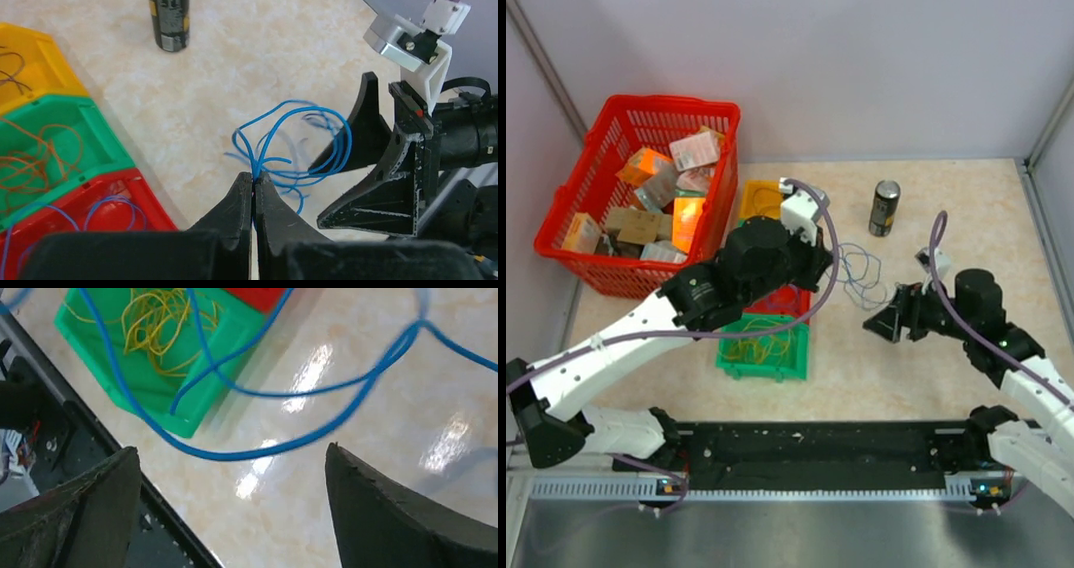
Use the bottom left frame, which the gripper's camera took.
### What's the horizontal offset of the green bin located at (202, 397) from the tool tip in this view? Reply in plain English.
29 mm to the left, roughly.

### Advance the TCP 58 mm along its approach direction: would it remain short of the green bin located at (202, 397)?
yes

